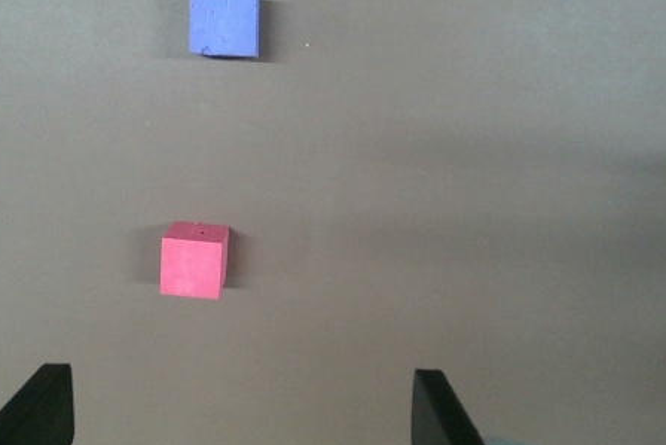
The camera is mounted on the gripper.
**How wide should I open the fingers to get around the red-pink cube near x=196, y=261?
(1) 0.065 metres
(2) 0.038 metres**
(1) 0.065 metres

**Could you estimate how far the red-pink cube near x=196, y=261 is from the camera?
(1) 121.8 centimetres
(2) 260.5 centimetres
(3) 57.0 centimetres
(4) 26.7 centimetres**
(3) 57.0 centimetres

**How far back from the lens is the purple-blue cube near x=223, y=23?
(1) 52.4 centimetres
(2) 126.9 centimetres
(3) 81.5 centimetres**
(1) 52.4 centimetres

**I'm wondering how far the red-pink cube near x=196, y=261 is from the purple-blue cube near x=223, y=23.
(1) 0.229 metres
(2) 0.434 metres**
(1) 0.229 metres

